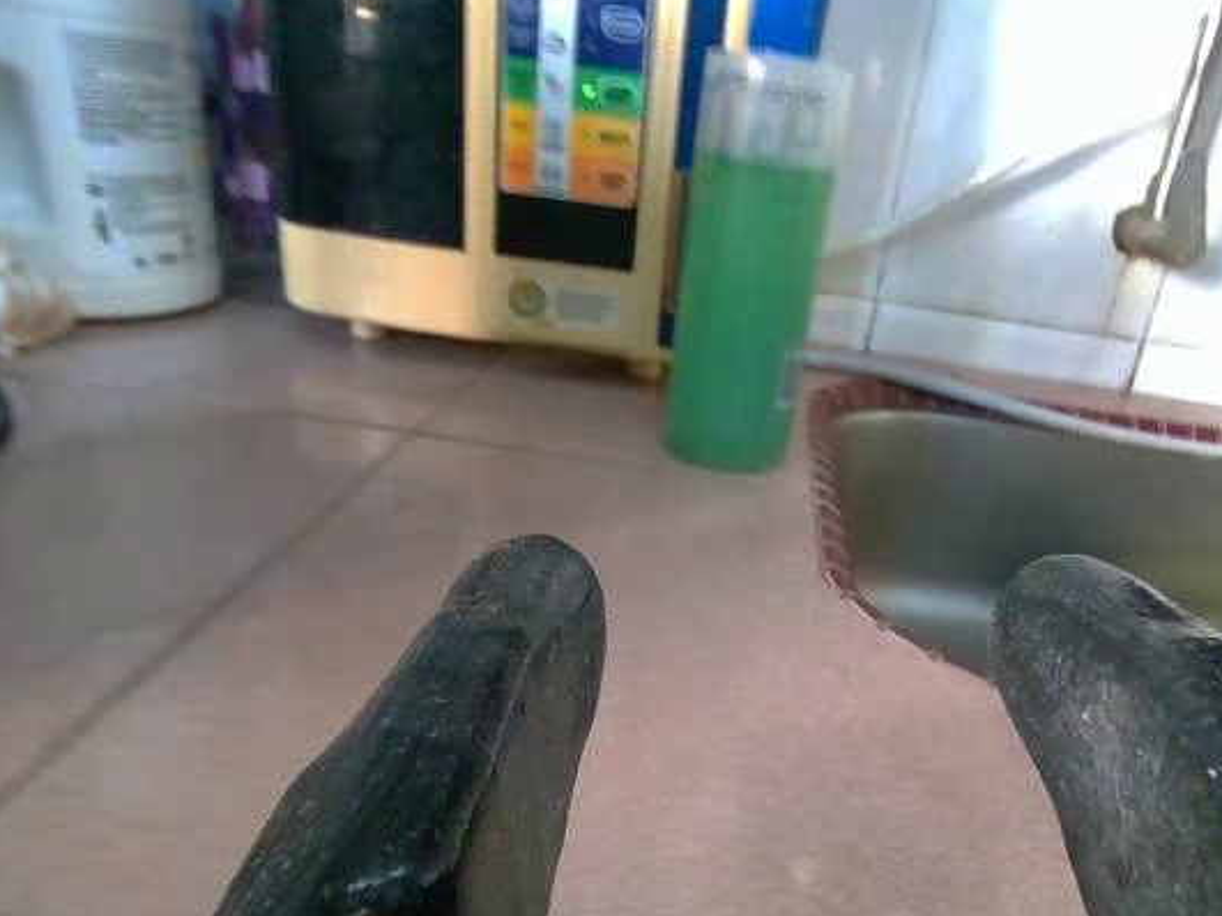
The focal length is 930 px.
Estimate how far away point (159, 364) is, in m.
0.443
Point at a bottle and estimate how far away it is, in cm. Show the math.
Location: (772, 111)
Endpoints: (690, 207), (824, 224)
Size in the image = √((824 - 690)² + (224 - 207)²) = 135 px
Actual size ≈ 5.6 cm
Depth = focal length · actual size / size in the image = 930 · 5.6 / 135 = 38.6 cm
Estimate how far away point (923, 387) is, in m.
0.586
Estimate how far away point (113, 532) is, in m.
0.306
